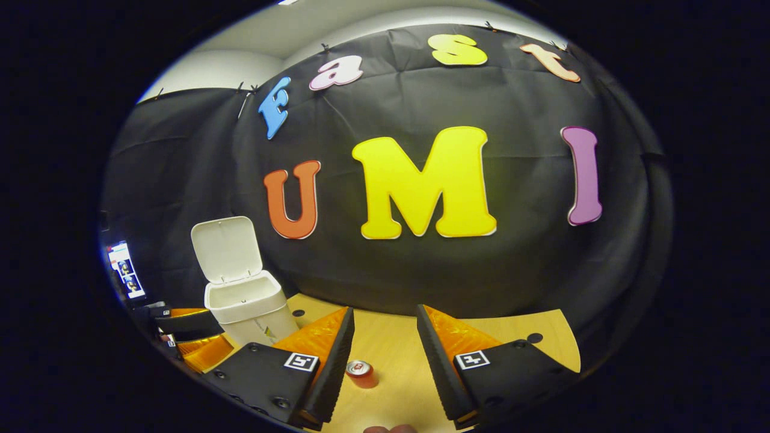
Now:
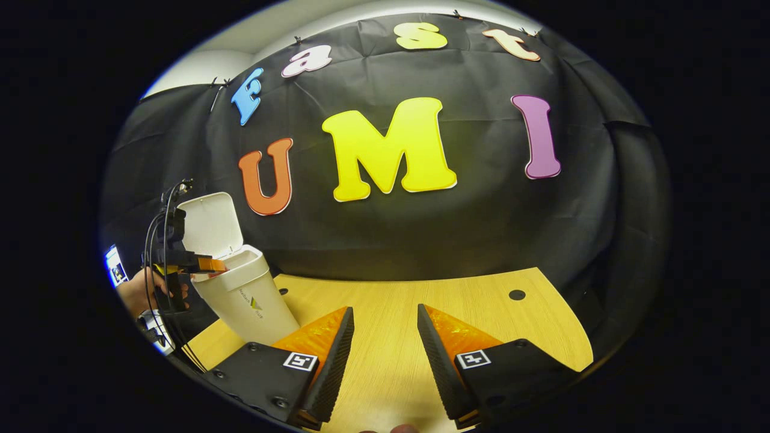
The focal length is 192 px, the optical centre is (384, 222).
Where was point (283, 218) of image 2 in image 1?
[307, 244]
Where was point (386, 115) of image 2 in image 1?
[424, 146]
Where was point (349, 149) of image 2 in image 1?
[381, 182]
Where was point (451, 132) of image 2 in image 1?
[494, 170]
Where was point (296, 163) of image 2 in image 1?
[324, 189]
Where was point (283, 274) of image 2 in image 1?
[300, 294]
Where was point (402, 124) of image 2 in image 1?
[441, 158]
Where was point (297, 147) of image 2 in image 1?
[325, 171]
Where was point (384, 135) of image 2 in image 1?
[420, 169]
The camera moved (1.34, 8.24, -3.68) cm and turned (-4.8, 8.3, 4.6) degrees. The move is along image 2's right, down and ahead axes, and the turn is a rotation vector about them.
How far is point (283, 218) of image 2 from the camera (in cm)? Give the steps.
Same point in image 1: (307, 244)
Lens distortion: too large to triangulate
Estimated depth ~ 65.1 cm
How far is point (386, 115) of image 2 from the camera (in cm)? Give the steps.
Same point in image 1: (424, 146)
Lens distortion: too large to triangulate
Estimated depth ~ 47.3 cm
